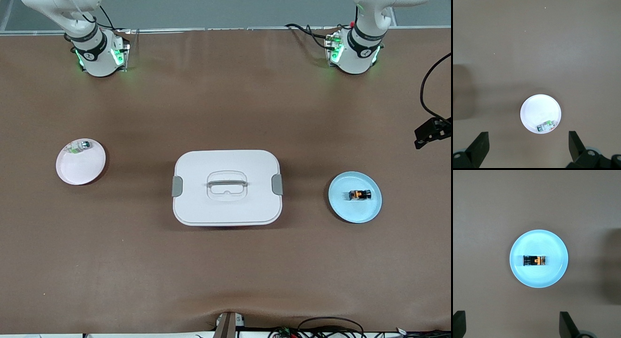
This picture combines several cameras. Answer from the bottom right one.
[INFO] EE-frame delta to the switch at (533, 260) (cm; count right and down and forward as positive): (4, -3, 32)
